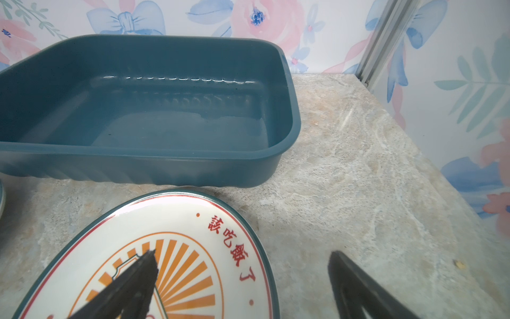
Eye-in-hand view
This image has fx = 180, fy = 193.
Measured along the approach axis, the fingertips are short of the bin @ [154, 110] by 22.2 centimetres.
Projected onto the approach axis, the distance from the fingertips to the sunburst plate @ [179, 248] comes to 5.0 centimetres.
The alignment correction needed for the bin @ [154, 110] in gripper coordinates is 13.3 centimetres to the left and 2.5 centimetres up.
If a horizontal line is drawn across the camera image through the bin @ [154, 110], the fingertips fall below it.
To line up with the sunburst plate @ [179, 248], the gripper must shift left.
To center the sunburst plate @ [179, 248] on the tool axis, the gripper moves 5.4 centimetres to the left and 5.3 centimetres down.
